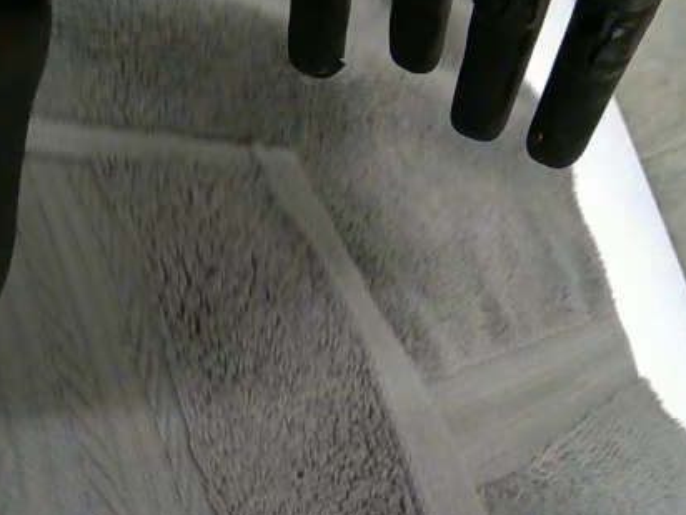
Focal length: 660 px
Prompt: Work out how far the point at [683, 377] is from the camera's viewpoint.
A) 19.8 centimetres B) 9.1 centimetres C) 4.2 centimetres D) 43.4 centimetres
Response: D)

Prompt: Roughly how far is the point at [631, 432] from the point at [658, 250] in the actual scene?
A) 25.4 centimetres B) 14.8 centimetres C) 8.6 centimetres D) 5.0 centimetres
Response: A)

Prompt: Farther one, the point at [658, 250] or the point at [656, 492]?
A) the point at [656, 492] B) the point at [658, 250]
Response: B)

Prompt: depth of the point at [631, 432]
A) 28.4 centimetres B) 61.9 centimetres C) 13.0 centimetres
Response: A)

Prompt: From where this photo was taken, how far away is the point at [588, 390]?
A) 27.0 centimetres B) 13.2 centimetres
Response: A)

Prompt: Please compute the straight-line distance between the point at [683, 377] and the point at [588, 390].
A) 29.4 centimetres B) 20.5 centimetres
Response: B)

